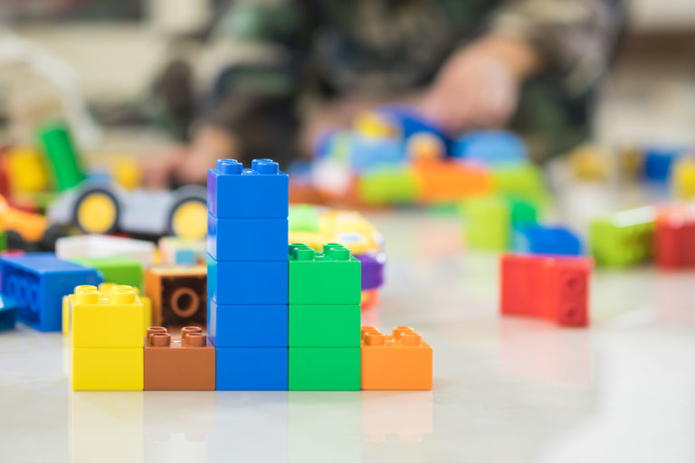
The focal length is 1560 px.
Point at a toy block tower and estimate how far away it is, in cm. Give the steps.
Pixel: (247, 275)
Opposite edges: (251, 389), (252, 161)
Apparent span = sqrt((252 - 251)^2 + (389 - 161)^2) = 228 px
True span ≈ 10.0 cm
Depth = focal length * true span / apparent span = 1560 * 10.0 / 228 = 68.4 cm
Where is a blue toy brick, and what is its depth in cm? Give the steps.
Pixel: (247, 282)
Opposite edges: (207, 279), (286, 284)
Apparent span = sqrt((286 - 207)^2 + (284 - 279)^2) = 79 px
True span ≈ 3.5 cm
Depth = focal length * true span / apparent span = 1560 * 3.5 / 79 = 69.1 cm
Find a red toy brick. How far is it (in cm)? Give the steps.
Pixel: (547, 288)
Opposite edges: (500, 278), (588, 296)
Apparent span = sqrt((588 - 500)^2 + (296 - 278)^2) = 90 px
True span ≈ 4.8 cm
Depth = focal length * true span / apparent span = 1560 * 4.8 / 90 = 83.2 cm
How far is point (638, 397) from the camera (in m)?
0.692
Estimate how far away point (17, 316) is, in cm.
81.5
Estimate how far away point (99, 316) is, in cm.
68.4
